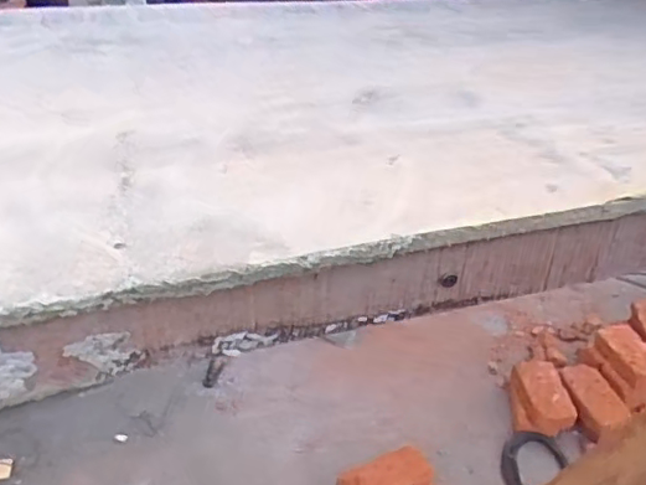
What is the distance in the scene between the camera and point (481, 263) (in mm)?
300

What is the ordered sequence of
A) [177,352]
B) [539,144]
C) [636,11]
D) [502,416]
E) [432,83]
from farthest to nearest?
[502,416], [636,11], [432,83], [539,144], [177,352]

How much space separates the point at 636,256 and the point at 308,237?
166 millimetres

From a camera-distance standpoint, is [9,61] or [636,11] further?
[636,11]

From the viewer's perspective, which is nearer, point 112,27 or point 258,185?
point 258,185

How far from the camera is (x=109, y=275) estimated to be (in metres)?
0.251

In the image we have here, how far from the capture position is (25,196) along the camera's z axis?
0.982ft

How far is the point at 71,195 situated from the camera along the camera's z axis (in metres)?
0.300

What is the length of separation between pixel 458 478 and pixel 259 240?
5.134 feet

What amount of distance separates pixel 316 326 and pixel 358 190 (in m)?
0.062

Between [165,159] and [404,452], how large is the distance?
139.7cm

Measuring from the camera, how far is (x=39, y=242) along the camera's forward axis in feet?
0.880

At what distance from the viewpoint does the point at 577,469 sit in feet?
1.235

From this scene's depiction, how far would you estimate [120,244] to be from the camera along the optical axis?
0.881 feet

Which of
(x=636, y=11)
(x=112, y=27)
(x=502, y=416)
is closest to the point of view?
(x=112, y=27)

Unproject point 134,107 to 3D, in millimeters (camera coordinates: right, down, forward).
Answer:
(-99, -71, 376)

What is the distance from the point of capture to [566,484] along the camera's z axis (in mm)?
372

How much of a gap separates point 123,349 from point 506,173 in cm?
18.2

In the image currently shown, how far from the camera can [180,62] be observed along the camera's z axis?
452mm

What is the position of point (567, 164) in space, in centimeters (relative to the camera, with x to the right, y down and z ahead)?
(11.6, -3.7, 33.1)

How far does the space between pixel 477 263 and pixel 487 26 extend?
32.8cm

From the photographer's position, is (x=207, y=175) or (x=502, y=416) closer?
(x=207, y=175)

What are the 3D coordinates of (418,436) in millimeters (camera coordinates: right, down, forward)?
(238, 481, 1732)
